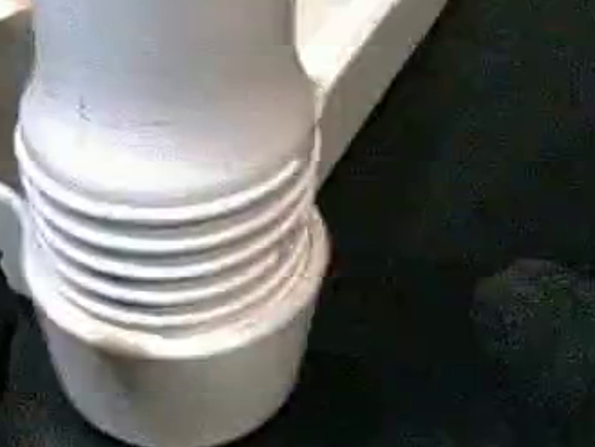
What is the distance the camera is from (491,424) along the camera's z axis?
18.3 cm

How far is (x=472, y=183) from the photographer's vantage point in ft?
0.81

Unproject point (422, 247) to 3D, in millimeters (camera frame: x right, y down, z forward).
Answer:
(37, 7, 225)

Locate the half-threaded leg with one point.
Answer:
(154, 19)

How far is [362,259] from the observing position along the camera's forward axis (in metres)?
0.22

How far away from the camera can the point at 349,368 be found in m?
0.19

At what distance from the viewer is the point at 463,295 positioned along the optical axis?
212 mm

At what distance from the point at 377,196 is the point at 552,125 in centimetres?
7.9

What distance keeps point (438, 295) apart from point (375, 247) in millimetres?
24

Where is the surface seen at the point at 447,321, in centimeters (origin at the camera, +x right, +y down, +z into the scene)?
(4.1, 2.7, 20.5)

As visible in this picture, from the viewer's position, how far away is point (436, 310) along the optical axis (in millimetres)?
207

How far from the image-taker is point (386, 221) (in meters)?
0.23

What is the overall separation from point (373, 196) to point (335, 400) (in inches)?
3.11

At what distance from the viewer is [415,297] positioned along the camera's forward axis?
0.21 metres

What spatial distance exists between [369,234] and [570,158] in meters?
0.08
